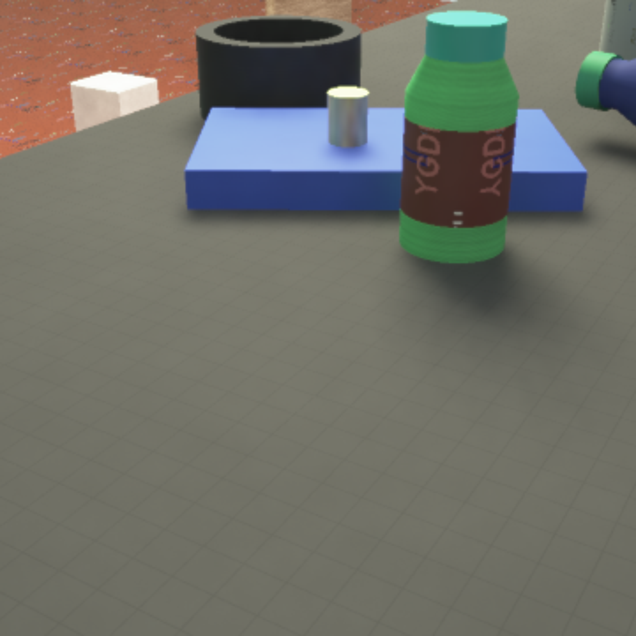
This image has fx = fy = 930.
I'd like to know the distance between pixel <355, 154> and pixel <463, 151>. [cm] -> 9.3 cm
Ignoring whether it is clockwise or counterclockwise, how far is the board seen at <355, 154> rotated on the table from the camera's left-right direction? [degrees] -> 1°
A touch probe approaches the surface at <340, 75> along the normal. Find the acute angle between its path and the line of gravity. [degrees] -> 90°
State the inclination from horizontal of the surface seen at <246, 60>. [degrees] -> 90°
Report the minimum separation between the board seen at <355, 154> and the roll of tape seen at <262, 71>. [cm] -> 1.4 cm
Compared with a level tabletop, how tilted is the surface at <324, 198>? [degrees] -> 90°
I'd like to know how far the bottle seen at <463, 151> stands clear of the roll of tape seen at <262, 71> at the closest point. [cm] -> 14.7 cm
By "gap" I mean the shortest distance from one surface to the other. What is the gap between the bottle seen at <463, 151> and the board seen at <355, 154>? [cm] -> 1.4 cm
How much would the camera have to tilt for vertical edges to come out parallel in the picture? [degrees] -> 28°
